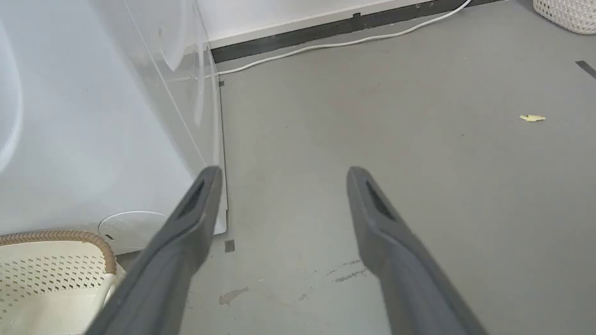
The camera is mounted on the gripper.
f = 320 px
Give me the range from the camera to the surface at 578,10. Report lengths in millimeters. Around 732 mm.
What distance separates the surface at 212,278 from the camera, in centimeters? Roughly 48.6 cm.
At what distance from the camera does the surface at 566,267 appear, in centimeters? Somewhere near 45.5 cm.
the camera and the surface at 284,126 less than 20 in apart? nope
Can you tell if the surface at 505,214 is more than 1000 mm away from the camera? nope
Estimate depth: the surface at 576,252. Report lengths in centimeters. About 46.7 cm from the camera.
